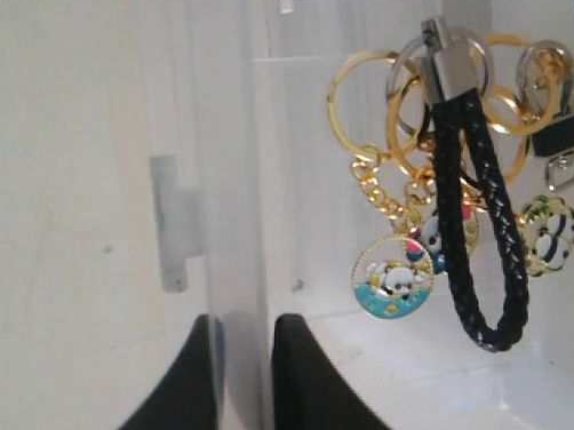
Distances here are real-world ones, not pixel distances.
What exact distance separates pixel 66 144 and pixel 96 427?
0.154m

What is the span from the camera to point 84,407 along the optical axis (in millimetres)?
303

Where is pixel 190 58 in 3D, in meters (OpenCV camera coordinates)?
(-0.052, -0.084, 0.300)

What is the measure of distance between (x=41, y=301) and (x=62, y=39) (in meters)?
0.135

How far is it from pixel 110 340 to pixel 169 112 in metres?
0.128

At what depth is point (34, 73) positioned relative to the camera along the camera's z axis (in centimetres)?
27.7

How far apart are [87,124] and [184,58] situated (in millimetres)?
62

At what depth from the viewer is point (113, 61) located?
289mm

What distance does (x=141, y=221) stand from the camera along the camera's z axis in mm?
303

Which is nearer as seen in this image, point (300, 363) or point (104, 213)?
point (300, 363)

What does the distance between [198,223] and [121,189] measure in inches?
1.78

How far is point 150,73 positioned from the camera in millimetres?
296

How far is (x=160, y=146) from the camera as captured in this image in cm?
30.2

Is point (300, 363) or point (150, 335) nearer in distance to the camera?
point (300, 363)

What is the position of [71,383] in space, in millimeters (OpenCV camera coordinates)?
(-116, 91, 300)

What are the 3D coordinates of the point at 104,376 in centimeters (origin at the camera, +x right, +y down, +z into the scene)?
(-10.0, 8.8, 30.5)

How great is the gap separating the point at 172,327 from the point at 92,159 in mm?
103

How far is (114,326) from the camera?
304 millimetres

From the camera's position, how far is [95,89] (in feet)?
0.944

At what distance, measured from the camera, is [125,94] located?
11.53 inches
